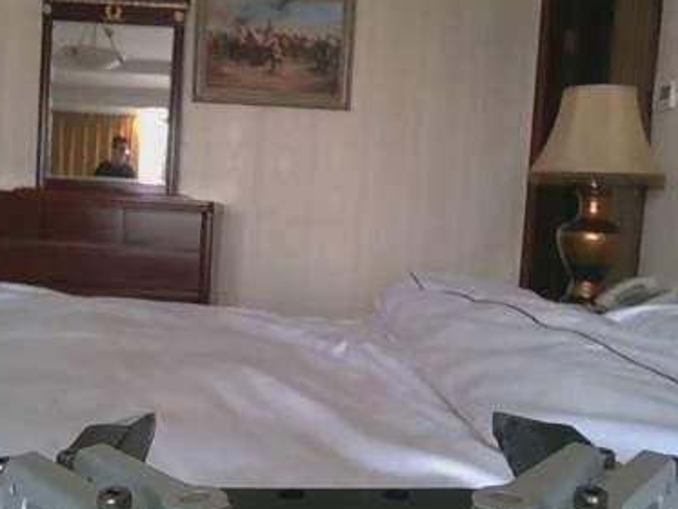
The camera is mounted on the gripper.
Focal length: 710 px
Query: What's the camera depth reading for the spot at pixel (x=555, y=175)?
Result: roughly 2.42 m
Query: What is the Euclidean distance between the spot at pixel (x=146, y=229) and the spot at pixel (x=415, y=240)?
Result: roughly 1.37 m
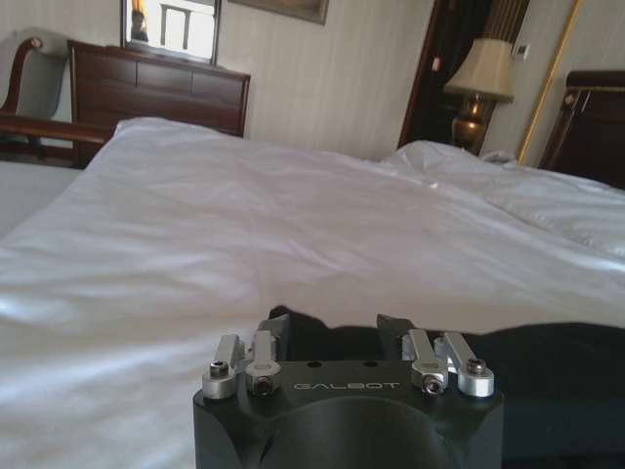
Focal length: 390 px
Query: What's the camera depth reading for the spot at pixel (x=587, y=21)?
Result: roughly 2.02 m
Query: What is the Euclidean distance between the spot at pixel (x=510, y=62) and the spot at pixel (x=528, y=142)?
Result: roughly 0.50 m
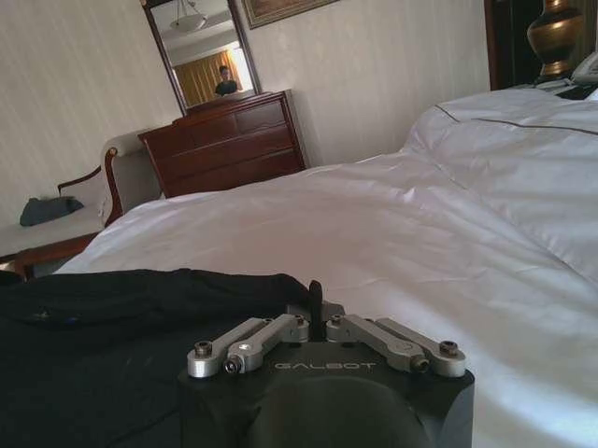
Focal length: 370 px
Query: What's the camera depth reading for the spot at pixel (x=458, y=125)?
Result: roughly 0.90 m
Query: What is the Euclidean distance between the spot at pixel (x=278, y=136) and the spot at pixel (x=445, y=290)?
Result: roughly 2.37 m
